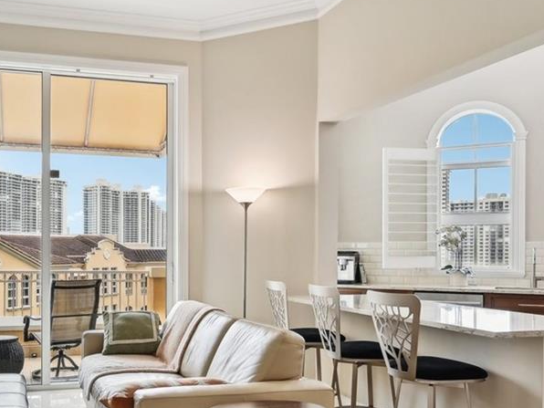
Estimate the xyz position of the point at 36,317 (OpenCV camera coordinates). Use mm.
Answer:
(-2108, 1012, 5186)

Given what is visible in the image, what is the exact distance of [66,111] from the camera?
550cm

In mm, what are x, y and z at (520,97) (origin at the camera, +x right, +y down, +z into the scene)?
(2346, -1007, 6679)

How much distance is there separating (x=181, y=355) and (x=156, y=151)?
2.31m

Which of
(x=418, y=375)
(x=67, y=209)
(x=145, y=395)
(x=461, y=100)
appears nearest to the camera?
(x=145, y=395)

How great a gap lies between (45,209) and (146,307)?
1.35 meters

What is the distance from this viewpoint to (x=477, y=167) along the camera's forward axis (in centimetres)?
677

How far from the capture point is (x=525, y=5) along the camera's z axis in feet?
11.7

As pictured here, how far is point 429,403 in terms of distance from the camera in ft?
11.0

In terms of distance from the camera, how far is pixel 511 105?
6.70 m

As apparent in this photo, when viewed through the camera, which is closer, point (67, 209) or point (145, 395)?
point (145, 395)

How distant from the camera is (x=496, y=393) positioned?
3485 millimetres

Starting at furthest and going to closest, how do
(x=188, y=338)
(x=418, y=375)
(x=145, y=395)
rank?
(x=188, y=338), (x=418, y=375), (x=145, y=395)

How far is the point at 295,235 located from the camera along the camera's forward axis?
5.50 meters

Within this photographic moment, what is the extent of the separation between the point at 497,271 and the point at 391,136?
68.4 inches

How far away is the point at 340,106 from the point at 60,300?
9.40ft

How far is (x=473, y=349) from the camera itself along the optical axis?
12.1ft

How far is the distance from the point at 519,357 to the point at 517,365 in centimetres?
5

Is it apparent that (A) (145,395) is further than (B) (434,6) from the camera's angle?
No

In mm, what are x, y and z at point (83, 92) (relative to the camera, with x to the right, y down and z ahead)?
(-1775, -1022, 5617)

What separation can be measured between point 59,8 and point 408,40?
115 inches

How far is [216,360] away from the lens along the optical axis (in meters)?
3.55

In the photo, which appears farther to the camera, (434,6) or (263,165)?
(263,165)
